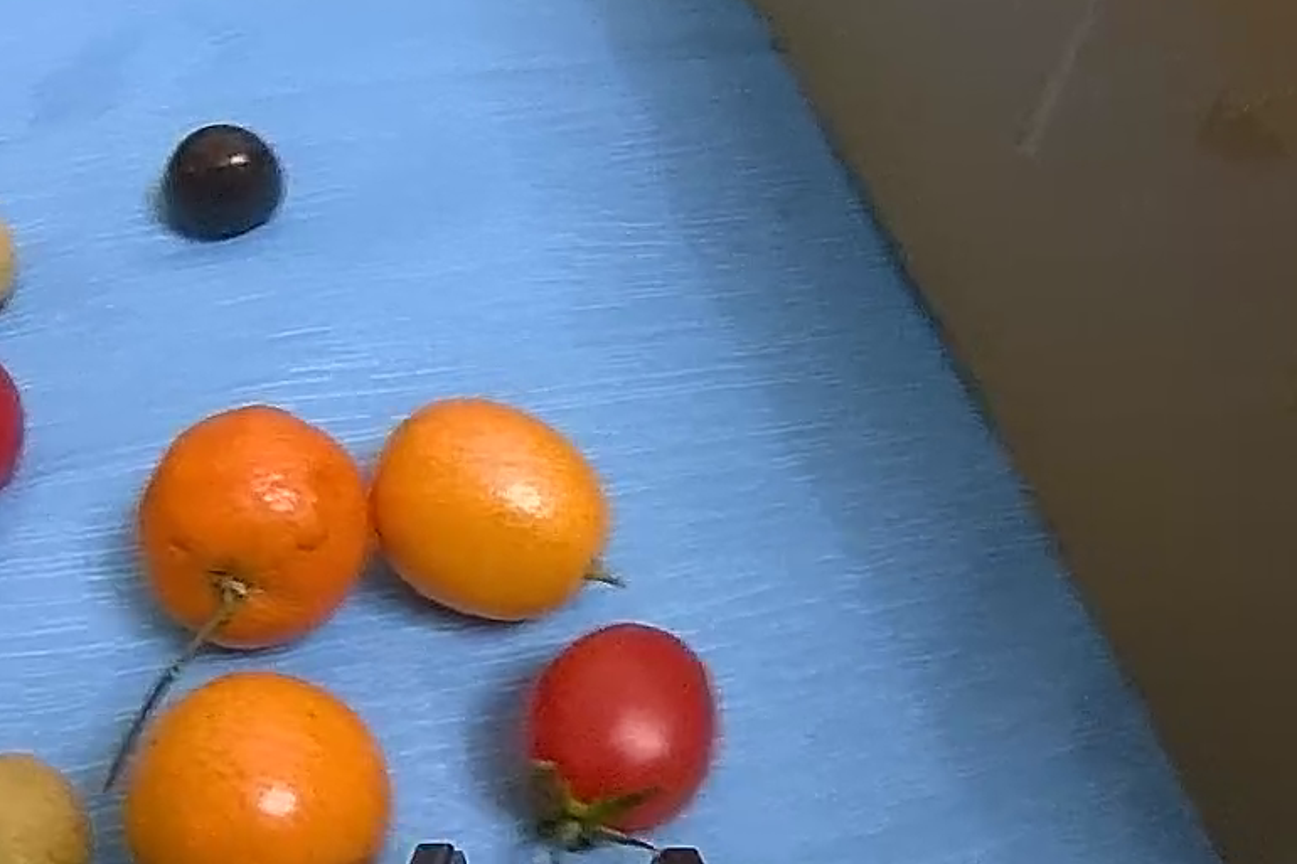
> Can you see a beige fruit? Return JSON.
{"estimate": true}
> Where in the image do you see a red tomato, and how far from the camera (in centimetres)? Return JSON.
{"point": [622, 731], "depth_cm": 18.5}
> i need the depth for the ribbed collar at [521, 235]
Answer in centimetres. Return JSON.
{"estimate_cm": null}
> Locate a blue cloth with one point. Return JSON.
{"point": [770, 260]}
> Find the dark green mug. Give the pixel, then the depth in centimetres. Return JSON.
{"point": null, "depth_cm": null}
